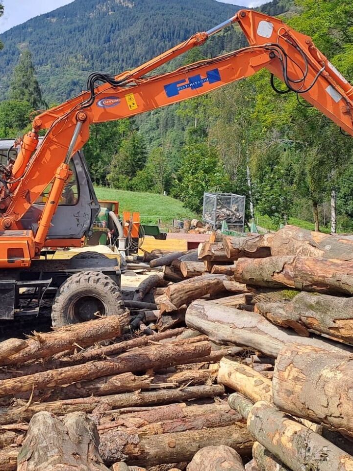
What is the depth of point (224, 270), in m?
6.996
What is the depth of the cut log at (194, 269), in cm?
786.7
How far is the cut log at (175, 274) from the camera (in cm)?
852.3
